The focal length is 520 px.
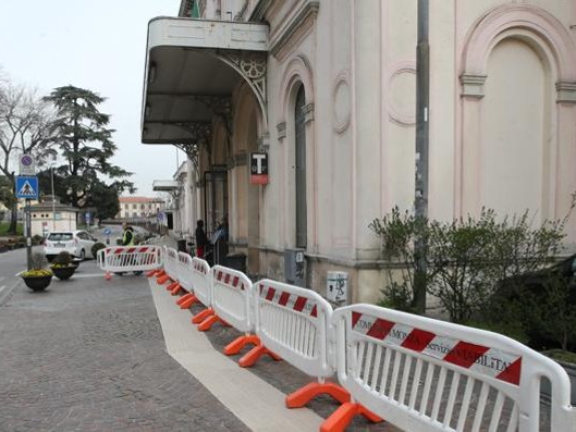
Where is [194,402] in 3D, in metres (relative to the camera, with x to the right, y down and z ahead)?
(-0.88, 1.74, 4.79)

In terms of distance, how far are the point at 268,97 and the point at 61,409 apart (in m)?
9.18

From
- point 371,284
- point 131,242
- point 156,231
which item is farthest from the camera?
point 156,231

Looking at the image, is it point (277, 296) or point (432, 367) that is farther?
point (277, 296)

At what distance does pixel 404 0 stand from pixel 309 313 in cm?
570

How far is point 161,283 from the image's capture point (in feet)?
43.9

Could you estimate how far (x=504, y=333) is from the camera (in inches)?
215

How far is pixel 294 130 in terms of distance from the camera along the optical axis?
11737 mm

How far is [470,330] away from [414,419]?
82cm

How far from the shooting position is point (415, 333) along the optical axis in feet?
11.7

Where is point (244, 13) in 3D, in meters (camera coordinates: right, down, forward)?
(-1.21, -5.51, 14.11)

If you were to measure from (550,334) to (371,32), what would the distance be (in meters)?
5.11

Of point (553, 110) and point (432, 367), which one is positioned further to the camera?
point (553, 110)

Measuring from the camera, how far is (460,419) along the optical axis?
3123 millimetres

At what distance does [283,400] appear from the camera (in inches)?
190

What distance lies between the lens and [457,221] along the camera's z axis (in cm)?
860

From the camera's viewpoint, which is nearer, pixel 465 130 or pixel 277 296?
pixel 277 296

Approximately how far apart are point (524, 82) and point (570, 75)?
76cm

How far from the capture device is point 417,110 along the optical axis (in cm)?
670

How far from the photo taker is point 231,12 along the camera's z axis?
52.5 ft

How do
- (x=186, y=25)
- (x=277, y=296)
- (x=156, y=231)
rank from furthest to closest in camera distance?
(x=156, y=231)
(x=186, y=25)
(x=277, y=296)

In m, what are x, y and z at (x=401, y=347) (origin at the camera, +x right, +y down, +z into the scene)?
(0.77, 0.90, 3.66)

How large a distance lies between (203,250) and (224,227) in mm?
1145
